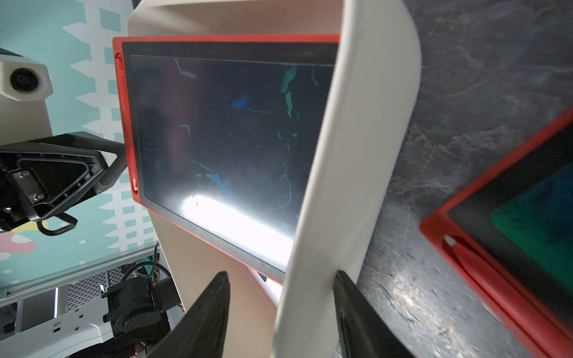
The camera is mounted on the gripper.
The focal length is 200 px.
In a camera frame with z pointing forward, is the z-offset from the tablet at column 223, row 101 to the stylus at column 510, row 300 positive or negative?
negative
If the picture were rotated 90 degrees clockwise, would the tablet appear above or below the stylus?
above
Starting a slow upward pan at the bottom of the picture, which would a viewer see before the other: the tablet or the stylus?
the stylus
Suppose a gust pushed the tablet leftward in the camera's view. Would that bring it nearer to the stylus side to side?
no
In a depth visualization where nearer surfaces are drawn brighter, which would appear darker, the stylus or the tablet?
the tablet
